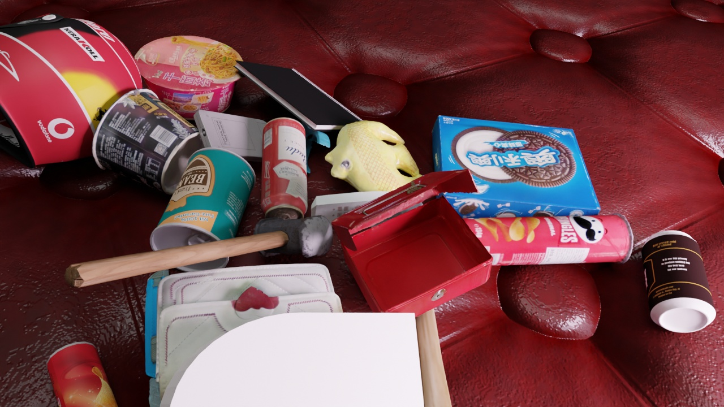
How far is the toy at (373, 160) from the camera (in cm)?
82.6
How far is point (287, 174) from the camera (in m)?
0.743
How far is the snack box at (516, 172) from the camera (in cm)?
83.6
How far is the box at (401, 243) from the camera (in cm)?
63.2
